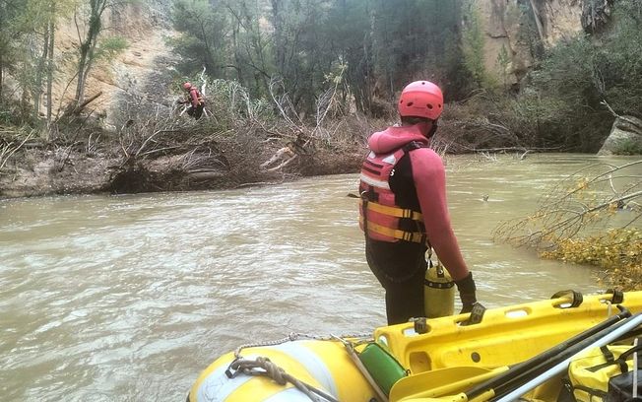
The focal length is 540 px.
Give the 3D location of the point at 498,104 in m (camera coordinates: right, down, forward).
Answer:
(7.90, -4.27, 24.02)

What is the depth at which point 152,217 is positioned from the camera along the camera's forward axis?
9141mm

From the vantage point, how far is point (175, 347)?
375cm

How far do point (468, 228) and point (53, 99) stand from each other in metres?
22.1

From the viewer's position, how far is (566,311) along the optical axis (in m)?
2.22

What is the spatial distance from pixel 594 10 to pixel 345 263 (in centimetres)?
2167

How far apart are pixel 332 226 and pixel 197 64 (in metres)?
23.0

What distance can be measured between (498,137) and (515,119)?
0.92 meters

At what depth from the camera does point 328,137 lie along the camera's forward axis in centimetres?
1517

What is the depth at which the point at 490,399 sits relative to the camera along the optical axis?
1643 millimetres

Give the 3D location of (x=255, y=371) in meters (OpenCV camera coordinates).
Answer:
(-0.22, 0.57, 1.81)

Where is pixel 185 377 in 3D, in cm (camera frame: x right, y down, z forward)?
(-83, 108, 330)

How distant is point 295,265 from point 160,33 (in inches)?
1313

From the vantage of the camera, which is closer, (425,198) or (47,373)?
(425,198)

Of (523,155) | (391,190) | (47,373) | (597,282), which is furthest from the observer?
(523,155)

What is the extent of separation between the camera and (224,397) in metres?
1.76

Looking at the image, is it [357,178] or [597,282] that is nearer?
[597,282]

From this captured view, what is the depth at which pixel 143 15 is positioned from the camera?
113ft

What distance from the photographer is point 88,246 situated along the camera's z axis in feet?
22.9

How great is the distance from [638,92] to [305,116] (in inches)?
527

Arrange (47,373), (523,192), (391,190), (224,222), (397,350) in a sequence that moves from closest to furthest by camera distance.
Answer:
1. (397,350)
2. (391,190)
3. (47,373)
4. (224,222)
5. (523,192)

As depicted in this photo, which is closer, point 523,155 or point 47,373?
point 47,373

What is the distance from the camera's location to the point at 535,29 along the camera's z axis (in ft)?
87.1
